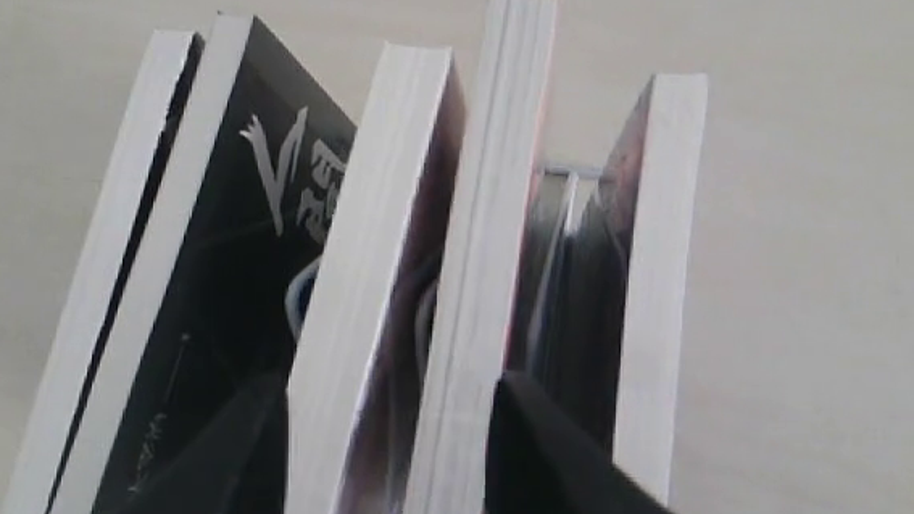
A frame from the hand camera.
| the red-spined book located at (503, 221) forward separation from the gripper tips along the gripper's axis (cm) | 6.4 |
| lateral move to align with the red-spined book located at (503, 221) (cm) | right 2.5 |
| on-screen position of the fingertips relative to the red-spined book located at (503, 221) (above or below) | below |
